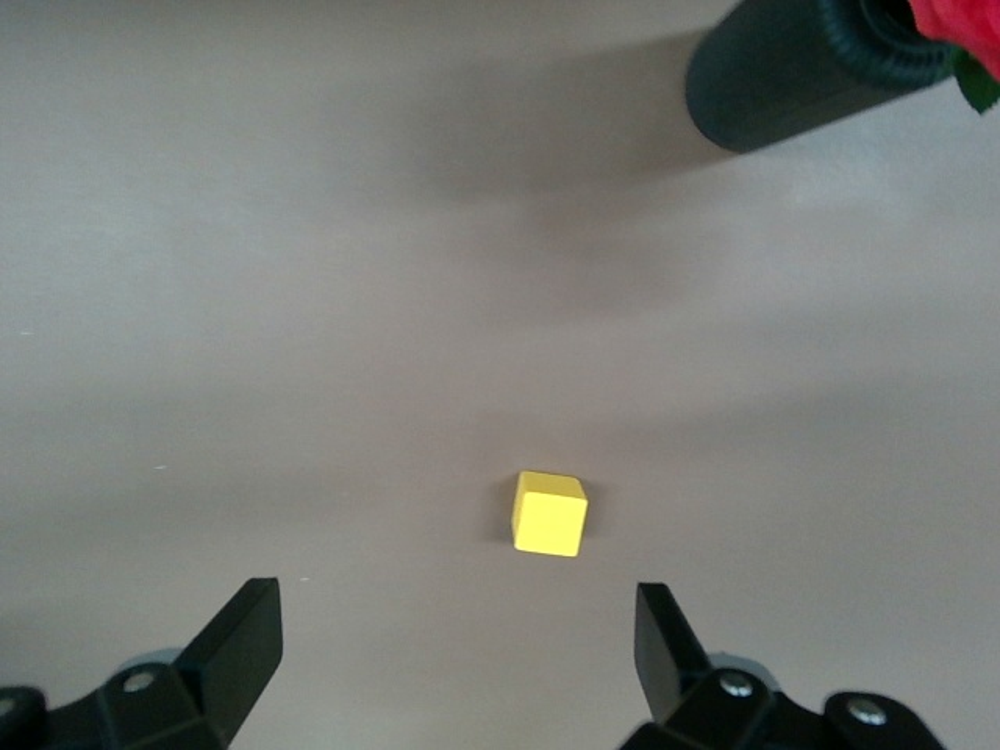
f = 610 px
left or right: which way does the black cylinder go to reach the yellow block at pixel 550,503?
Answer:
Left.
Which way does the yellow block at pixel 550,503 need to move relative to the camera to reach the black cylinder, farther or closer?
Answer:
Closer.
In the camera image, is the yellow block at pixel 550,503 up or down from the black cylinder?
Answer:
Down.
